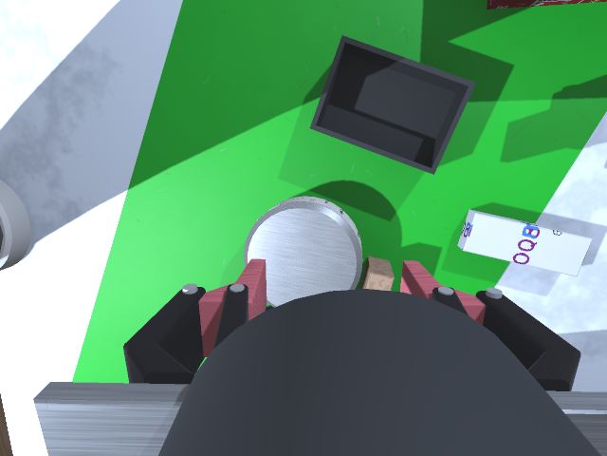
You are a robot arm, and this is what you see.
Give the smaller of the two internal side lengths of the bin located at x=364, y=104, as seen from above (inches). 2
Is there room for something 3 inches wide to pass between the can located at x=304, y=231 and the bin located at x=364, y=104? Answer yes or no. No.
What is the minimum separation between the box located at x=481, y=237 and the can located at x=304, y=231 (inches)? 3
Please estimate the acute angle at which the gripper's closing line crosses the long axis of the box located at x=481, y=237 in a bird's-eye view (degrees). 11
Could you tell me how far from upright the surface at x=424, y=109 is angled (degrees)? 90
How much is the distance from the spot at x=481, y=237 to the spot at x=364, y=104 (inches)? 5
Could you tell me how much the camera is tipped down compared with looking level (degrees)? 75
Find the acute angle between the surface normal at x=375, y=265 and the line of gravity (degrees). 90
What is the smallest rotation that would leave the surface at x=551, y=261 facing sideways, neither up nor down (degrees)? 90
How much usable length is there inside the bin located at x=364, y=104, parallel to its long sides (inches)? 3
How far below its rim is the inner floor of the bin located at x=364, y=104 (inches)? 1
